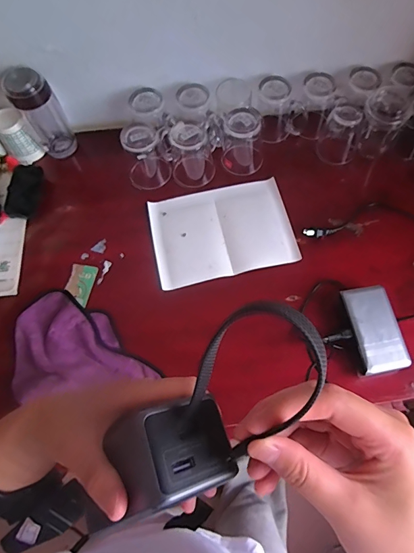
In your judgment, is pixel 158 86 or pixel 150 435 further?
pixel 158 86

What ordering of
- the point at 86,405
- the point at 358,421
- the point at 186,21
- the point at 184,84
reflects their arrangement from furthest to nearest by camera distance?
the point at 184,84 → the point at 186,21 → the point at 86,405 → the point at 358,421

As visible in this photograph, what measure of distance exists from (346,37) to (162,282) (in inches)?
21.49

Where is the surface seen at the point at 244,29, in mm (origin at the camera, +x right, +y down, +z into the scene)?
(66, -426, 637)

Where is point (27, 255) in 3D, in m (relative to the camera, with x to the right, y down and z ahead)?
(-0.309, -0.038, 0.689)

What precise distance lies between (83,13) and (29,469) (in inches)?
24.86

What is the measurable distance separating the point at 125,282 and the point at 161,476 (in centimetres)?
48.3

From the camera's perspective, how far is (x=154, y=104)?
2.243ft

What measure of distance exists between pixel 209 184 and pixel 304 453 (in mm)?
610

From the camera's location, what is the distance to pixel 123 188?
732 millimetres

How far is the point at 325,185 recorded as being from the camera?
0.717 m

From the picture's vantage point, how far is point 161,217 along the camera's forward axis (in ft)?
2.296

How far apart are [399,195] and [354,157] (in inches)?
4.76

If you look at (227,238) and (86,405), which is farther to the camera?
(227,238)

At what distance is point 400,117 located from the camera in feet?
2.051

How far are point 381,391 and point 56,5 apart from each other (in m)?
0.759

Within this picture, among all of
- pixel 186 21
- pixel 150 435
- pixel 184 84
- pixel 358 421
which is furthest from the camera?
pixel 184 84

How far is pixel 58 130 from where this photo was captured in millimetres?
761

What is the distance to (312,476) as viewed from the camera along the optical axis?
0.178 meters

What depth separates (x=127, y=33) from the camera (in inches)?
24.86

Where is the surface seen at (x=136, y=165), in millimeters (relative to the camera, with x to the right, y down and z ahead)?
(-133, -215, 740)

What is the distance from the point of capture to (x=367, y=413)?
17.8 cm

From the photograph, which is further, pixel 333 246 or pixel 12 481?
pixel 333 246
